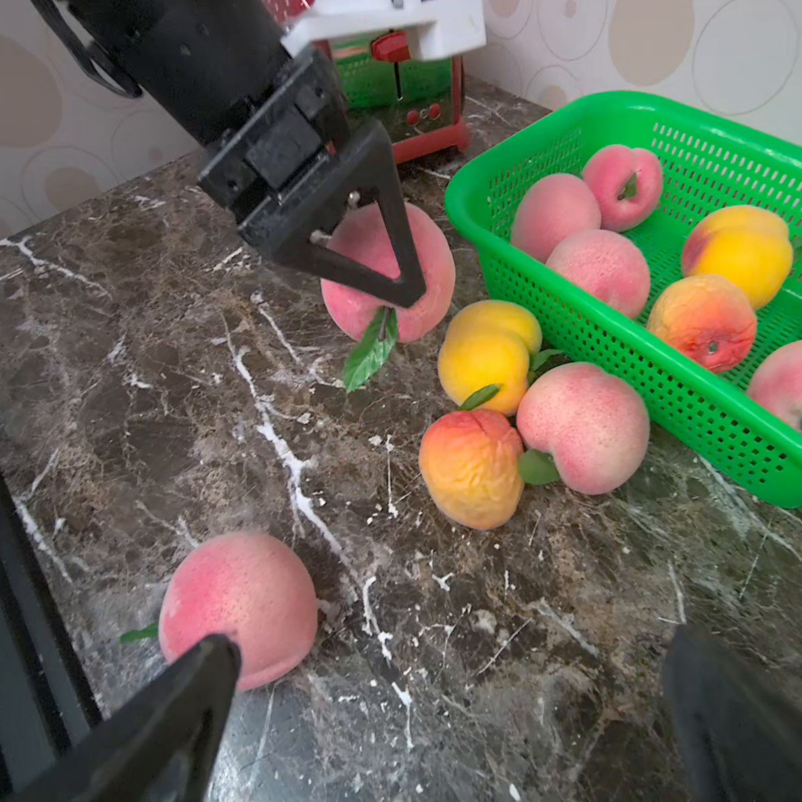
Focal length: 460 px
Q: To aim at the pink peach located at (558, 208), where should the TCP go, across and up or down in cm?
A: 8.5 right; 4.6 up
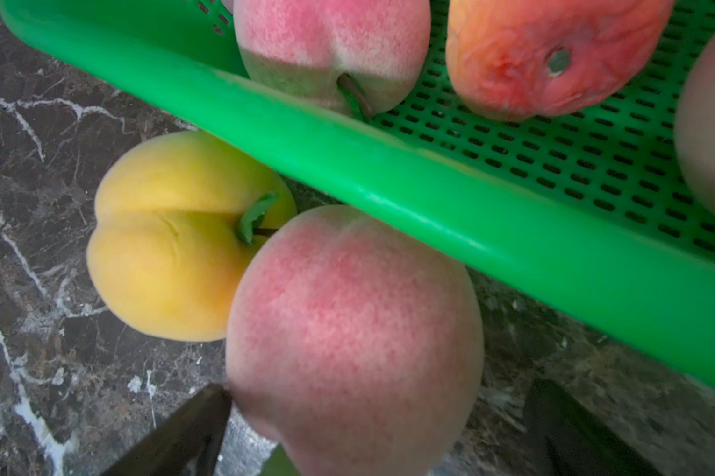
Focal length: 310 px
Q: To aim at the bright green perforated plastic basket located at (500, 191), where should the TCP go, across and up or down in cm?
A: 1.9 right; 6.9 up
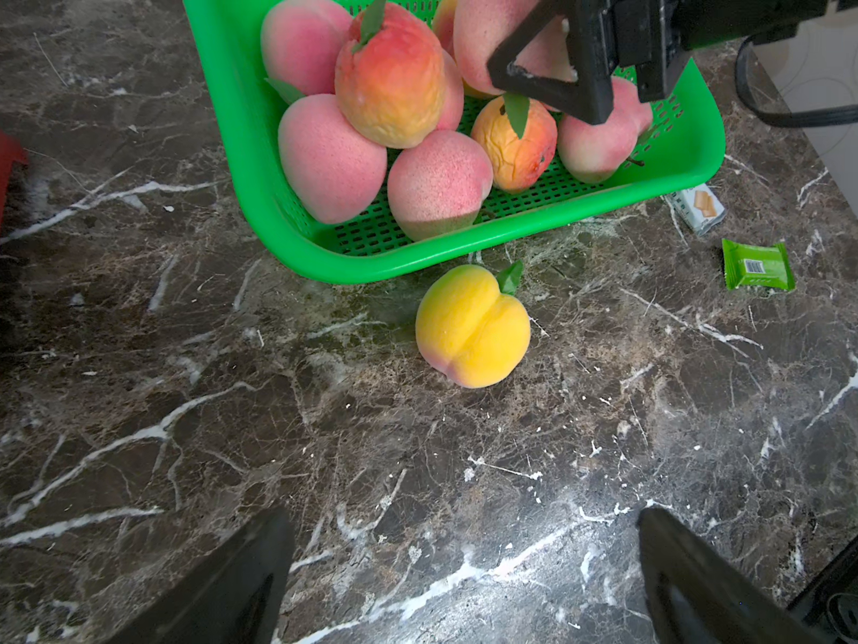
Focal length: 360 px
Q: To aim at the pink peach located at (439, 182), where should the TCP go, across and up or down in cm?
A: 1.5 left; 5.5 up
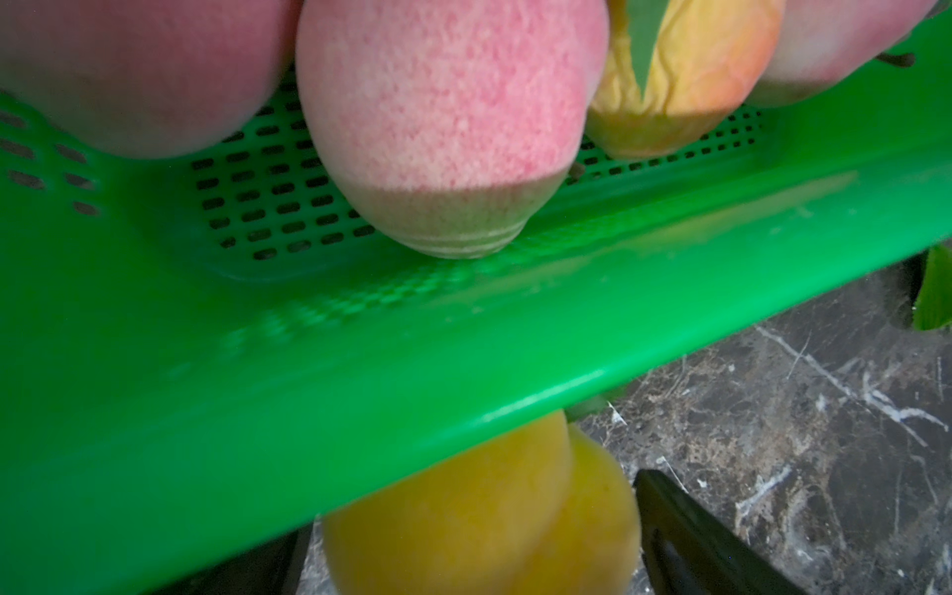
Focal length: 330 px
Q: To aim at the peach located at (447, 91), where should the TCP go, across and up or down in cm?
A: 0.5 left; 9.2 up
